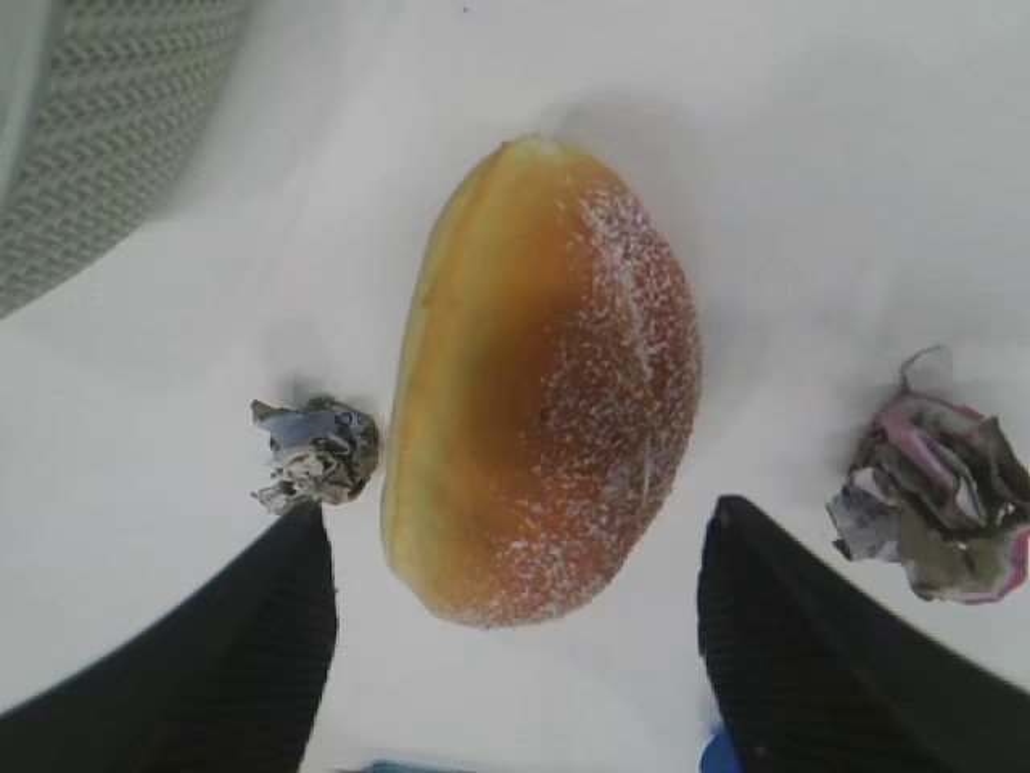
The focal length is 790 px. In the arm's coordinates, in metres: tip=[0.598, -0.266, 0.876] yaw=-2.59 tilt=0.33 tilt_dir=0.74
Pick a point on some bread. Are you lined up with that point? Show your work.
Bread: pixel (544, 379)
Spot straight below the gripper: (552, 438)
Error right in the image ≈ -0.002 m
Error up in the image ≈ 0.010 m
Image right, in the arm's axes = (cos(yaw), sin(yaw)) = (cos(-2.59), sin(-2.59)) = (-0.852, -0.524)
Image up, in the arm's axes = (-sin(yaw), cos(yaw)) = (0.524, -0.852)
Move = error right × image right + error up × image up = -0.002 × (-0.852, -0.524) + 0.010 × (0.524, -0.852) = (0.007, -0.007) m
Target = tip + move = (0.598, -0.266) + (0.007, -0.007) = (0.605, -0.273) m
Length of the move = √(0.007² + (-0.007)²) = 0.010 m
Lined up (within 0.02 m)? 0.010 < 0.02, so yes
